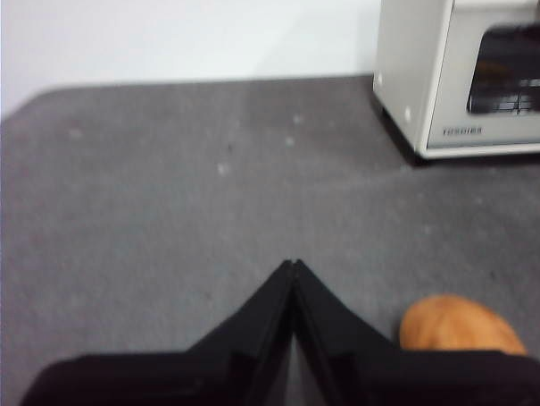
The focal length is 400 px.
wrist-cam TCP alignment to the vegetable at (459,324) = 3.4 inches to the right, 2.7 inches down.
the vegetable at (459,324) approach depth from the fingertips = 2.7 inches.
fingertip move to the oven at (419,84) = 5.1 inches to the right, 1.1 inches up, 12.6 inches forward.
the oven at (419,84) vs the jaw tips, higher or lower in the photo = Higher.
